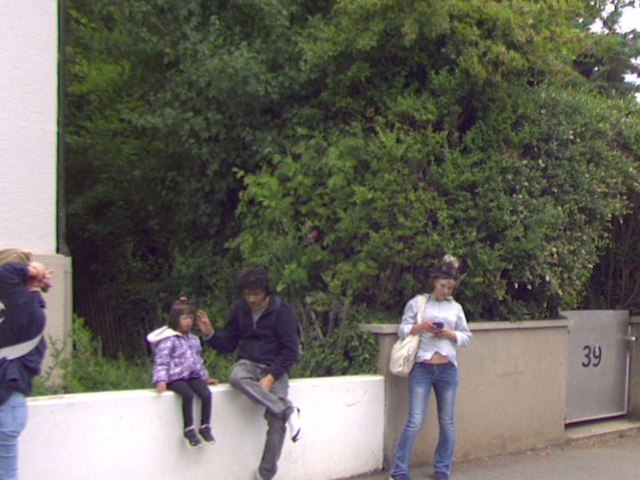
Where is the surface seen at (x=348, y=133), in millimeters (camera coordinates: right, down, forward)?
(225, -770, 6492)

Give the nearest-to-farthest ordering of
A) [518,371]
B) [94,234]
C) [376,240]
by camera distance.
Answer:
[376,240] < [518,371] < [94,234]

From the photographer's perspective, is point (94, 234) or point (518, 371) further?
point (94, 234)

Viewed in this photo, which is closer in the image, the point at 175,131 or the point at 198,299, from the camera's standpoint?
the point at 198,299

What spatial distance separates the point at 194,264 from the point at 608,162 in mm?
3931

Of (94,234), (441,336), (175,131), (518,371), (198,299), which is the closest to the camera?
(198,299)

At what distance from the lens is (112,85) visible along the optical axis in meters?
10.2

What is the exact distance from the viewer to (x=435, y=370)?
19.7 ft

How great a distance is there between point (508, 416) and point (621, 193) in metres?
2.12

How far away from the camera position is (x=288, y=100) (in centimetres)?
735

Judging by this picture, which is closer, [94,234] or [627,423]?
[627,423]

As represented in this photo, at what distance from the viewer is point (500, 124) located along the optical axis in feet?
21.5

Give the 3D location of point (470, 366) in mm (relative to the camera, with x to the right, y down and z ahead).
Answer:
(1196, 964, 6624)

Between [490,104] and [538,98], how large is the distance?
1.61ft

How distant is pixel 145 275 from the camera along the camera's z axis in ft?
35.4

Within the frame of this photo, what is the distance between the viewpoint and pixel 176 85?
25.6ft

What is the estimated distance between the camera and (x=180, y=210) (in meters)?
9.00

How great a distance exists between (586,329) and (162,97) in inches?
172

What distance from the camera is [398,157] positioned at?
6634 mm

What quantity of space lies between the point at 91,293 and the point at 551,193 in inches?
279

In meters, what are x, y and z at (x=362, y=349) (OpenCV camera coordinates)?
(0.32, 0.79, 6.37)

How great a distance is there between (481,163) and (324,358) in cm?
187

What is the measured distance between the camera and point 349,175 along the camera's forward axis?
7.19m
